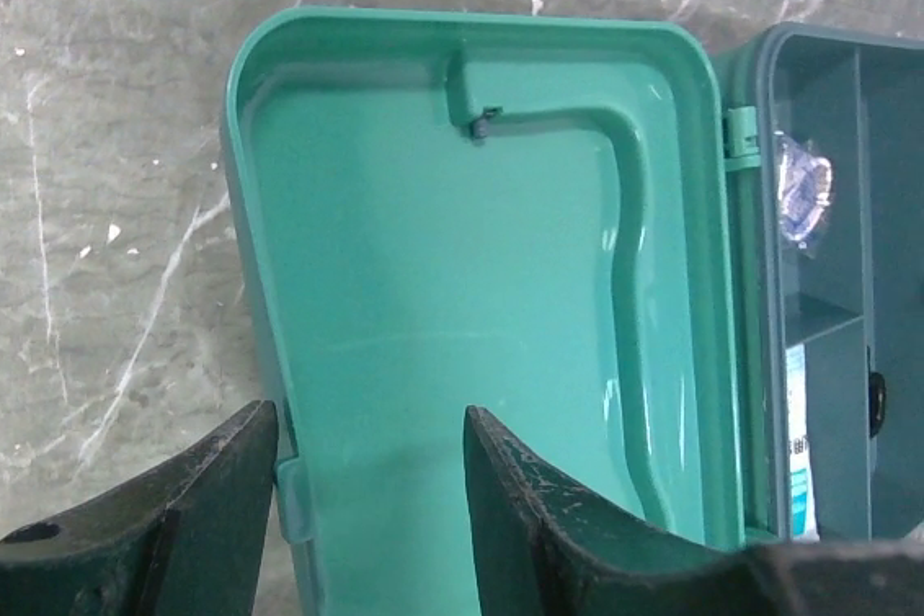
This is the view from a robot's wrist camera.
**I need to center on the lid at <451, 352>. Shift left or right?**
Right.

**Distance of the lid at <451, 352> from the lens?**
16.1 cm.

